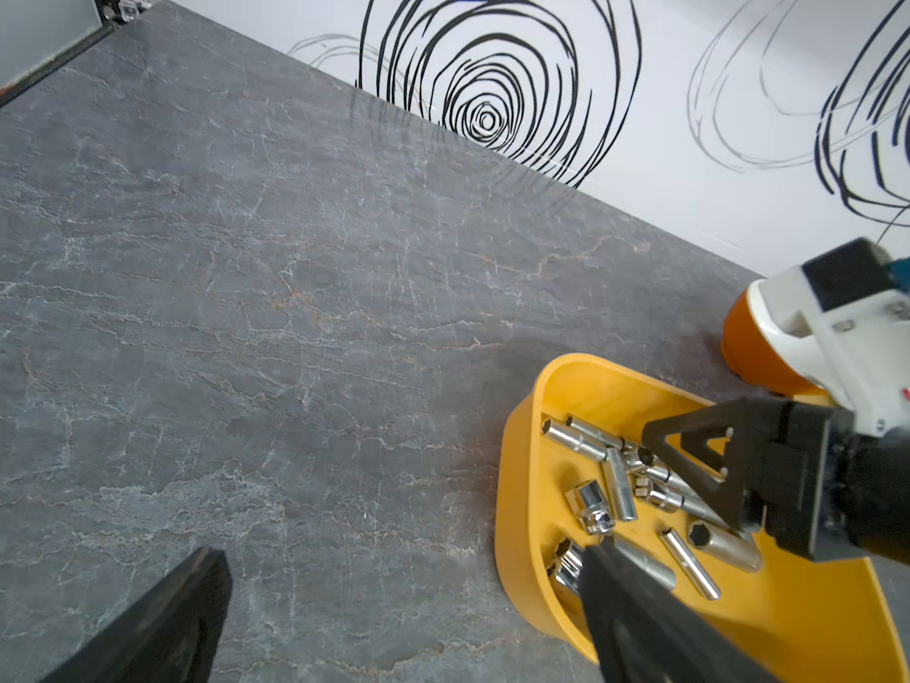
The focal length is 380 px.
Prompt: Scanning the image from right to left, would you reach the long socket at (685, 558) after or before the gripper?
(A) before
(B) after
Response: (A) before

Prompt: Between the long socket at (685, 558) and the image centre, which has the smaller pixel x-coordinate, the centre or the object?
(A) the object
(B) the centre
Response: (B) the centre

